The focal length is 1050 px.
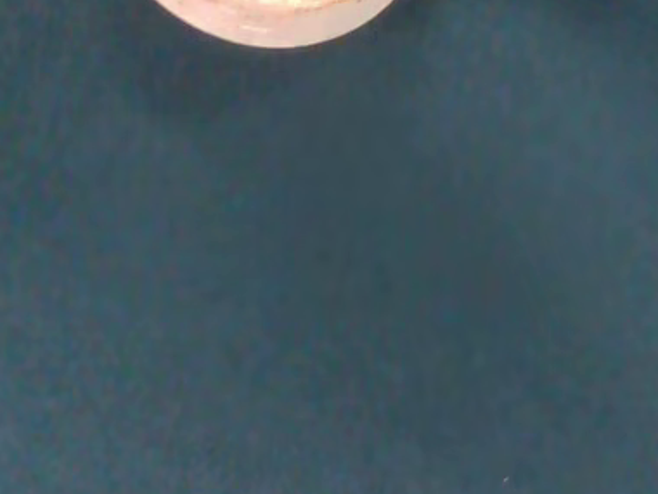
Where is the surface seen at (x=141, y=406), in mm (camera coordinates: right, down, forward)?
(-40, 34, 236)

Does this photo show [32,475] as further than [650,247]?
No

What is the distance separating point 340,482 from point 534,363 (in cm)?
5.3

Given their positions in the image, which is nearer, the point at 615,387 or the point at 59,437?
the point at 59,437

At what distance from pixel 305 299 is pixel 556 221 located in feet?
0.211

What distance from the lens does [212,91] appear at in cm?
24.5

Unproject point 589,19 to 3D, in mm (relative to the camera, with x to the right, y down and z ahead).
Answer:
(66, -58, 262)

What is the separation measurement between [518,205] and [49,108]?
4.35 inches

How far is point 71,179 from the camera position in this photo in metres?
0.239

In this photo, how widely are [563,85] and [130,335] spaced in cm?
12.0

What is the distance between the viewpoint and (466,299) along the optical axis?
24.9cm

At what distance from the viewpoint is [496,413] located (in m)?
0.248

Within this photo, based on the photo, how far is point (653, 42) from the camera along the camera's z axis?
264 millimetres

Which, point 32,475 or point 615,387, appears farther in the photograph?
point 615,387

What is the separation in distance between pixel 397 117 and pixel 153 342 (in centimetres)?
7.7

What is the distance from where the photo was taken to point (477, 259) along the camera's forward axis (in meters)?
0.251

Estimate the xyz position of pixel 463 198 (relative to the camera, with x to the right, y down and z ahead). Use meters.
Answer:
(0.032, -0.012, 0.252)

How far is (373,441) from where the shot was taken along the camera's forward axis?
243 mm

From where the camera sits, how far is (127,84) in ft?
0.796

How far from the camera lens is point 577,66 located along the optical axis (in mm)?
260

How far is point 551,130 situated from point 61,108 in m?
0.115
